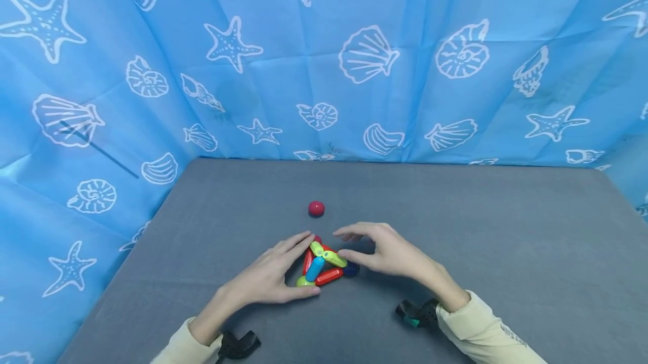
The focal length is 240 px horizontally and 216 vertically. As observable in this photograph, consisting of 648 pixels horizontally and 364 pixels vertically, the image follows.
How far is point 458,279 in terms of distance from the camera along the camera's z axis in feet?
1.327

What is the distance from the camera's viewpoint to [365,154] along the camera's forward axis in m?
0.593

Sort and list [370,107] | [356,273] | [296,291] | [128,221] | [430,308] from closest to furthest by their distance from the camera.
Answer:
1. [430,308]
2. [296,291]
3. [356,273]
4. [370,107]
5. [128,221]

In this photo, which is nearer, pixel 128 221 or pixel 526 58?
pixel 526 58

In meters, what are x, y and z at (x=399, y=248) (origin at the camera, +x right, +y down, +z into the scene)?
(0.112, 0.107, 0.341)

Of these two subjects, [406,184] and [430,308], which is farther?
[406,184]

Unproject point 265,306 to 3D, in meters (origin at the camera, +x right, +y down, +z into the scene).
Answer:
(-0.092, 0.236, 0.406)

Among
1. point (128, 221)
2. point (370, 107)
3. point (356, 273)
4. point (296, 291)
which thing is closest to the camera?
point (296, 291)

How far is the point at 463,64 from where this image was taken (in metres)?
0.386

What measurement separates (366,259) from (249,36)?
442 millimetres

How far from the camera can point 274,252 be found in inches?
16.08

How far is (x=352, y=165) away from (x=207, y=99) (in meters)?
0.376

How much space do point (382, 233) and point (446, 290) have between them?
0.110m

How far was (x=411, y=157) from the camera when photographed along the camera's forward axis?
1.904 ft

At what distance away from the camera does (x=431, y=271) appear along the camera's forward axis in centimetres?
31.8

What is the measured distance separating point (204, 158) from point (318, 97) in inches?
16.50

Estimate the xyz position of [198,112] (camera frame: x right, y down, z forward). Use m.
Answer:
(-0.283, -0.178, 0.561)

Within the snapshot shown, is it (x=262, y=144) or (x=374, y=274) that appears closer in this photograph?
(x=374, y=274)

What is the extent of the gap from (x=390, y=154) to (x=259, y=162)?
0.352 metres

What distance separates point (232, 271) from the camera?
0.463 meters

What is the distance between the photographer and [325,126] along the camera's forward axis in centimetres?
53.7

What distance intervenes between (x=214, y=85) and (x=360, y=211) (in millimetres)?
422

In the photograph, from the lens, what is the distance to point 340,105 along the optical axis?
497 mm
